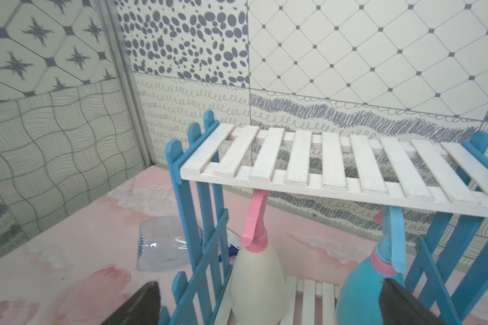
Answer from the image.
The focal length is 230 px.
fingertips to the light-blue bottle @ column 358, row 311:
right 110 mm, down 192 mm, forward 116 mm
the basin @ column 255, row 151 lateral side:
no basin visible
